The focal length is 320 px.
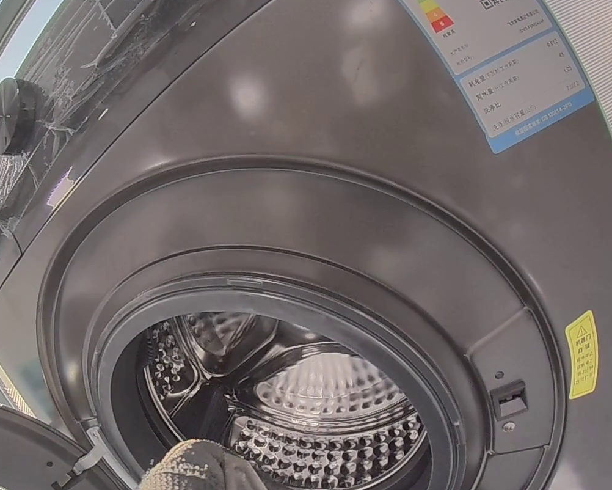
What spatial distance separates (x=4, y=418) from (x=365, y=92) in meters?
0.411

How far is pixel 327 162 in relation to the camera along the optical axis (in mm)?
156

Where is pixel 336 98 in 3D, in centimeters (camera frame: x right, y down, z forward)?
(1.6, -6.8, 14.7)

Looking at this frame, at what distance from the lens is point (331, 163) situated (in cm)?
15.6

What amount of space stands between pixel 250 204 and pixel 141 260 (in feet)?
0.293

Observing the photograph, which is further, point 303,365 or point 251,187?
point 303,365

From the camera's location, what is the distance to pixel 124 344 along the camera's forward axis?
20.8 cm

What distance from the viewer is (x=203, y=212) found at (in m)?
0.178

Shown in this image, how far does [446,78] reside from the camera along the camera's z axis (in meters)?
0.138

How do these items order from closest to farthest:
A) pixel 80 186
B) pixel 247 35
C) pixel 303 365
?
pixel 247 35 < pixel 80 186 < pixel 303 365

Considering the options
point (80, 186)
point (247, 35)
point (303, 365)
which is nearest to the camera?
point (247, 35)

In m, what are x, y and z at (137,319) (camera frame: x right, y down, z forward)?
(-0.117, 0.052, 0.198)

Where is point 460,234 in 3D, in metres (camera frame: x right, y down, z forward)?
(0.076, -0.006, 0.157)

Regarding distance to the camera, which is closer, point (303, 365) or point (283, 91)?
point (283, 91)

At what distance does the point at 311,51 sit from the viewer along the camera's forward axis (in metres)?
0.142

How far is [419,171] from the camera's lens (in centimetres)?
15.0

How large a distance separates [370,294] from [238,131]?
109mm

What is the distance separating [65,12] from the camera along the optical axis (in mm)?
148

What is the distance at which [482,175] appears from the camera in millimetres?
146

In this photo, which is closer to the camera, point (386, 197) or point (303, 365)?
point (386, 197)

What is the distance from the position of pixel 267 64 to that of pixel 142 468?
37.3 centimetres

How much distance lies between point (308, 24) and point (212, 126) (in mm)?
69

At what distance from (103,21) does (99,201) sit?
0.371 ft
